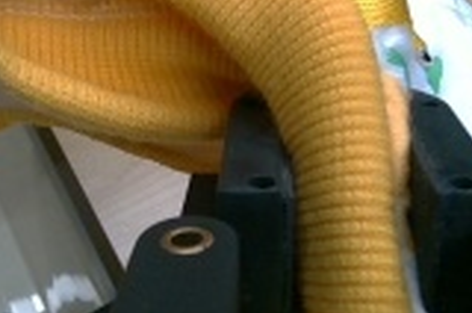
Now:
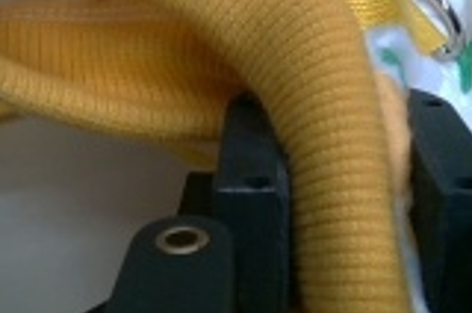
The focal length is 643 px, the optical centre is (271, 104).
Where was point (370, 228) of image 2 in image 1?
moved
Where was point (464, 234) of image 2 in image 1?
on the gripper
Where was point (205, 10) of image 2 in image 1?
moved
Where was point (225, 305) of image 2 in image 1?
on the gripper
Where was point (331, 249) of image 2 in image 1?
moved
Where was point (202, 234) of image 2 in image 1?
on the gripper
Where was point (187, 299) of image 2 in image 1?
on the gripper
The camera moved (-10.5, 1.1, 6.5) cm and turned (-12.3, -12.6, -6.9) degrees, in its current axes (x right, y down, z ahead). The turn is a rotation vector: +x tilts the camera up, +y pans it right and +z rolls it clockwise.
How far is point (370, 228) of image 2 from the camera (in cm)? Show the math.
Same point in image 1: it moved, so can't triangulate
Depth ≈ 7.4 cm
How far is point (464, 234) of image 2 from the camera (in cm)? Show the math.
Same point in image 1: it moves with the camera, so can't triangulate
Depth ≈ 7.4 cm
